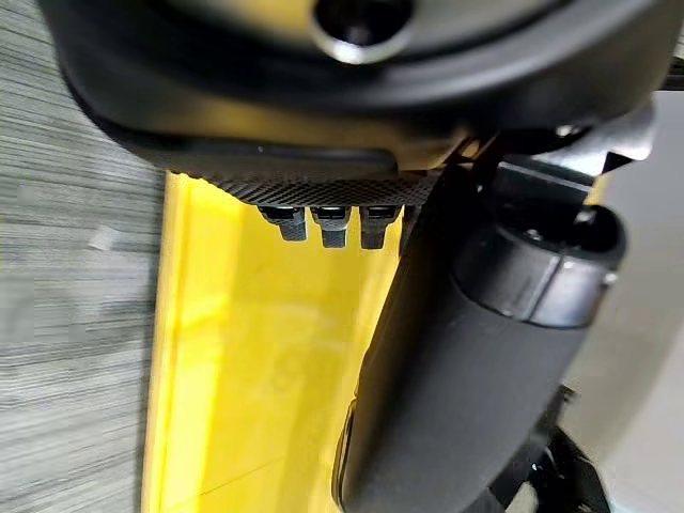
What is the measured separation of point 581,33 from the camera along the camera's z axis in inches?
1.51

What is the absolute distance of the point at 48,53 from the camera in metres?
0.418

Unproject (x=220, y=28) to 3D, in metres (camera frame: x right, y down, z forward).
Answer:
(-0.018, -0.031, 0.041)

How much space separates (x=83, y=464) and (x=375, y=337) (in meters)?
0.822

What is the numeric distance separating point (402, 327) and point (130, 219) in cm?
62.8

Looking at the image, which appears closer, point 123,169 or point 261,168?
point 261,168

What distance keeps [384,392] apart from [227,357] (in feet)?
1.780

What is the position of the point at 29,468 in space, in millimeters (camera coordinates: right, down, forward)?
(-569, 344, 538)

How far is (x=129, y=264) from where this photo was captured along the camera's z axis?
1.843ft

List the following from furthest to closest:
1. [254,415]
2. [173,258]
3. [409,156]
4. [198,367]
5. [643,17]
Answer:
[254,415] > [198,367] > [173,258] > [409,156] > [643,17]

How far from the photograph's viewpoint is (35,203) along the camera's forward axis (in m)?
0.457

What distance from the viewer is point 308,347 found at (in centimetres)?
67.7

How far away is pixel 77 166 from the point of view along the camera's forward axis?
1.573ft

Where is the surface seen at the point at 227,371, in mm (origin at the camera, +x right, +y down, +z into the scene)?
(-227, 176, 555)

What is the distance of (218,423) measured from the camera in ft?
1.896

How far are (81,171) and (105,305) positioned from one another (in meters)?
0.220

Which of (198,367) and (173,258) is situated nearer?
(173,258)

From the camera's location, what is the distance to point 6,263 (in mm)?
452

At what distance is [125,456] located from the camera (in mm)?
652

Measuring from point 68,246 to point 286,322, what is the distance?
1.185 ft

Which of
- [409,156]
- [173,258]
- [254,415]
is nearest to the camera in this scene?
[409,156]

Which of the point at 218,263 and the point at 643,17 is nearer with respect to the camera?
the point at 643,17

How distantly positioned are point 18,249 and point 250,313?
0.336 meters
